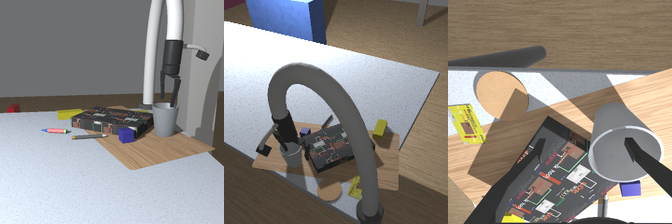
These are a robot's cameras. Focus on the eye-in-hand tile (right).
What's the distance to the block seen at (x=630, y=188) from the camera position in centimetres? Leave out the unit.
27.6
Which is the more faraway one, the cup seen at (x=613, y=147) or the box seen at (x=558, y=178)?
box
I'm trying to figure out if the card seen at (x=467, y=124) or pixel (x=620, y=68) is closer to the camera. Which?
card seen at (x=467, y=124)
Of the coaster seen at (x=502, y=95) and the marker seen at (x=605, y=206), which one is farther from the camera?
marker
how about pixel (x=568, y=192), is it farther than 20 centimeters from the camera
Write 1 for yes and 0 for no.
1
